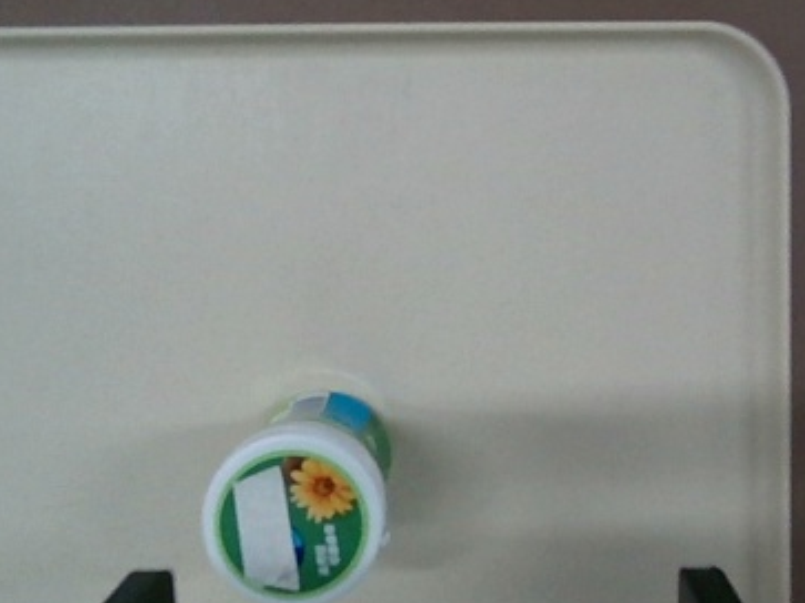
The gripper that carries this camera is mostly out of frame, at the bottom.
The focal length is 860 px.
Operator: How far do you have to raise or lower the gripper, in its own frame, to point straight at the tray near (32,191) in cm? Format: JSON Count down as positive.
Robot: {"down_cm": -6.5}
Operator: State the lateral offset of the tray near (32,191) with respect to the gripper tips. [cm] Format: JSON Use signs: + is right.
Robot: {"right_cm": -16.4}
Operator: What lateral offset separates the green gum near (300,517) from the gripper's fingertips in cm? Format: JSON Positive means right.
Robot: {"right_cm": -4.6}
Operator: Along the approach direction, how far is the green gum near (300,517) past the fingertips in cm? Format: JSON
Robot: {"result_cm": 9.9}
Operator: How far must the jaws travel forward to reach the level of the tray near (32,191) in cm? Format: JSON
Robot: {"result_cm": 17.8}
